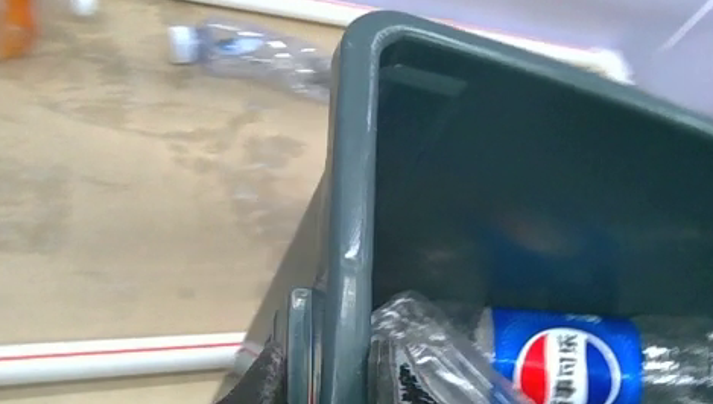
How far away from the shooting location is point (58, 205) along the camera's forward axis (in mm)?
503

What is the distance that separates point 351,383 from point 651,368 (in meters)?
0.27

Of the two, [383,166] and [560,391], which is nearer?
[383,166]

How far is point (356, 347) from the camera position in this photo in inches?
5.41

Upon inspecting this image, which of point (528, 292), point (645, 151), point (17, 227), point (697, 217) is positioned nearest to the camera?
point (645, 151)

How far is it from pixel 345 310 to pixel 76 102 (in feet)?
1.59

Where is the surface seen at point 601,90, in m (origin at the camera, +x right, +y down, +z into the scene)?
(0.085, -0.039, 0.227)

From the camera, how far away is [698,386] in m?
0.34

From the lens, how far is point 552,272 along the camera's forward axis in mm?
318

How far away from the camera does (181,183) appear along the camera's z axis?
0.56m

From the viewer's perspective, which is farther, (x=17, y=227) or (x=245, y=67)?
(x=245, y=67)

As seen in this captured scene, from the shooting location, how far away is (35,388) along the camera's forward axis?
0.43 m

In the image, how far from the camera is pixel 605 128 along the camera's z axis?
0.783ft

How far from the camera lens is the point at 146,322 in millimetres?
480

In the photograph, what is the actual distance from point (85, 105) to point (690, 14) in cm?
78.1

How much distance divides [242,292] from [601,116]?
0.36 metres

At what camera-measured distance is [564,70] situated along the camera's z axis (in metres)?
0.23

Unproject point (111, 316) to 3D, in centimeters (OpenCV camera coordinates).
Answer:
(-17.6, 8.3, 47.3)

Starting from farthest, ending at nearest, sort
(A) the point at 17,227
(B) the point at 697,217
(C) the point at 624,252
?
(A) the point at 17,227 → (C) the point at 624,252 → (B) the point at 697,217

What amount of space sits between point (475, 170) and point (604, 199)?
0.06 metres

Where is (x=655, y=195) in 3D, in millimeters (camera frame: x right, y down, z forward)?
(125, -3, 271)

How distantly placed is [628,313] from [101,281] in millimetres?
362
